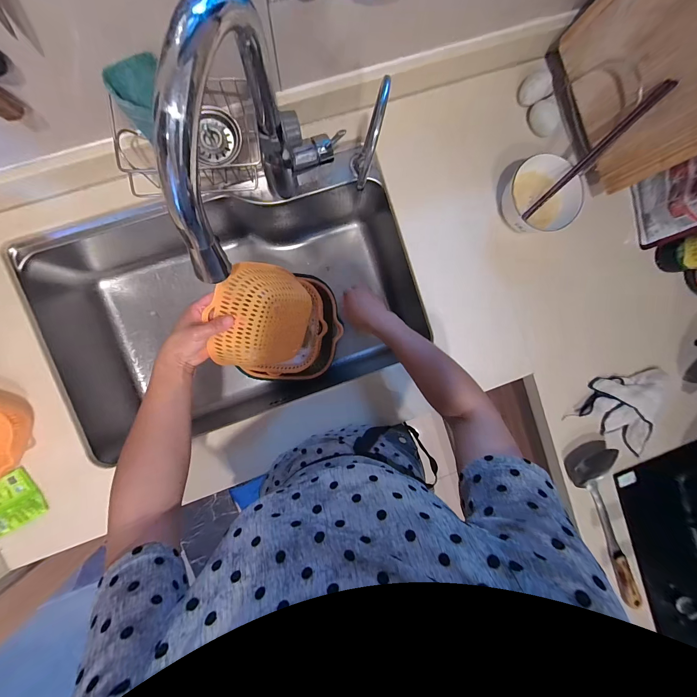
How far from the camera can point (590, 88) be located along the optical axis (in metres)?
0.50

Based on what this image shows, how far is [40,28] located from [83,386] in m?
0.57

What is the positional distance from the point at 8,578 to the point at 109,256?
62.7 cm

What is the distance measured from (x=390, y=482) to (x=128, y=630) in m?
0.24

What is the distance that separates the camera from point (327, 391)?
62.2 cm

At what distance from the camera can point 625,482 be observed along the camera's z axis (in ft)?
2.05

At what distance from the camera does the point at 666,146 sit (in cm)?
45.2

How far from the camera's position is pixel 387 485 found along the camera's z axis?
290mm

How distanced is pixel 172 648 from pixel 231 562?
58 mm

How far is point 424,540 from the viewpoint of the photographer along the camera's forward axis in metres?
0.23

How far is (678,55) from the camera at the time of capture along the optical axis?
1.323ft

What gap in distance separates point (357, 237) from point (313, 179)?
20.4cm

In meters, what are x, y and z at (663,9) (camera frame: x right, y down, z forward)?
(0.416, -0.447, 0.400)

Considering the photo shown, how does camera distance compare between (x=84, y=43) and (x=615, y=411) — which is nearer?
(x=84, y=43)

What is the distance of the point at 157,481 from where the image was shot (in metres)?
0.36

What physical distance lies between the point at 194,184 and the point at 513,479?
1.260ft

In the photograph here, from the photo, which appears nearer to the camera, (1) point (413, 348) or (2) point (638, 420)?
(1) point (413, 348)

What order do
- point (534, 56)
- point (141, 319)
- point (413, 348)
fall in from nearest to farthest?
1. point (413, 348)
2. point (534, 56)
3. point (141, 319)

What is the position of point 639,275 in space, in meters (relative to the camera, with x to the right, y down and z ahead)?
(0.617, -0.155, 0.644)

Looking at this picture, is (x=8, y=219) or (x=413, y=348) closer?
(x=413, y=348)

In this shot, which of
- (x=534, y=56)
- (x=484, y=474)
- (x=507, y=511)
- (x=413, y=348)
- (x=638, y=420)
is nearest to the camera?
(x=507, y=511)

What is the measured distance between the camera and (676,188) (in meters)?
0.53

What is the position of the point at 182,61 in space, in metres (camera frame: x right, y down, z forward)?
(-0.107, -0.185, 0.196)
